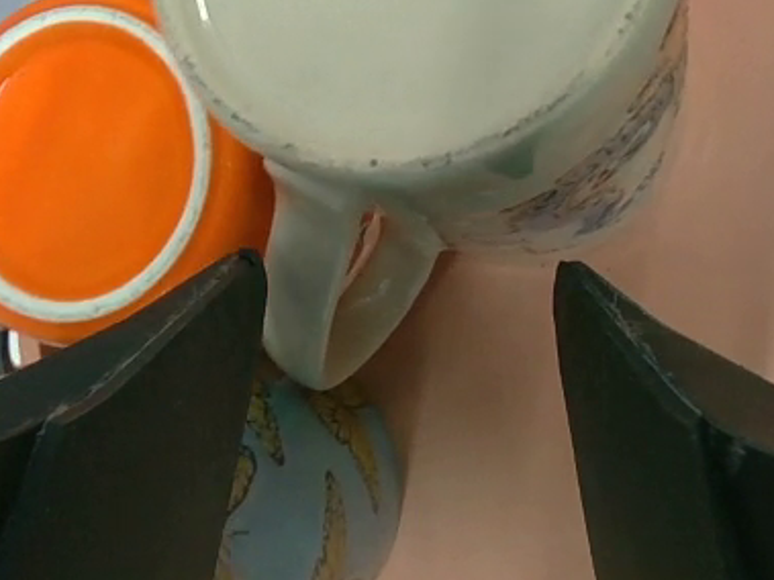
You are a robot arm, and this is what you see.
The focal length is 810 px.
Query: To spot the orange mug near the beginning of an edge-to-edge sweep of the photo, should the sweep begin at the left or right edge?
Result: Left.
Query: Reading the camera's view from left to right, is the gripper reached after the orange mug?
Result: Yes.
